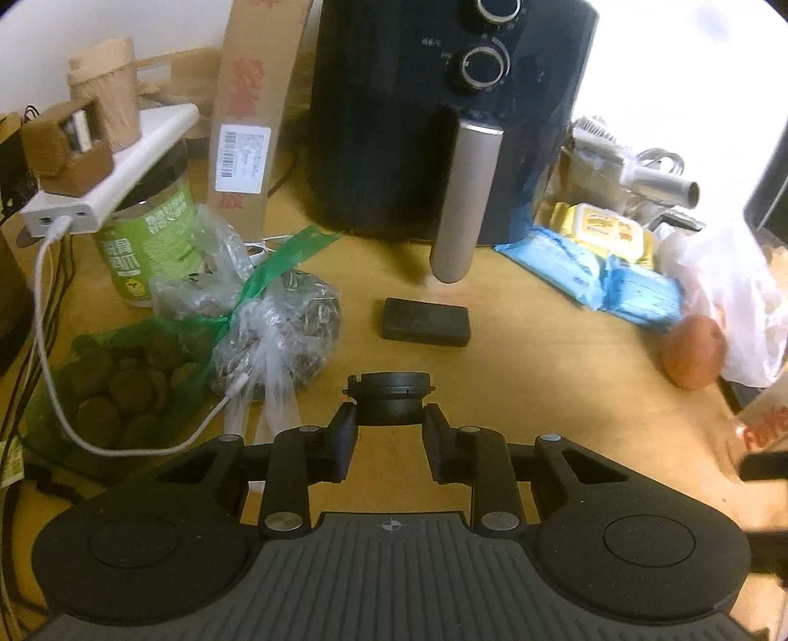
Prompt: What depth would a depth sensor at the camera report for the wooden table seen at (x=542, y=375)? Tell me briefly.
Response: Looks like 285 mm.

Prompt: Compute the real length of the flat black block seen at (x=426, y=321). Answer in a sentence.
Response: I'd say 73 mm.

Prompt: How wide should I open the fingers to get around the flat black block seen at (x=426, y=321)? Tell me briefly.
Response: Somewhere near 35 mm.

Prompt: The wooden table seen at (x=542, y=375) to the dark air fryer seen at (x=443, y=119), how far? Tell me briefly.
Response: Close to 222 mm.

Prompt: Work out how far the flat black block seen at (x=426, y=321) is from the camera's viewpoint. Tell me briefly.
Response: Approximately 285 mm.

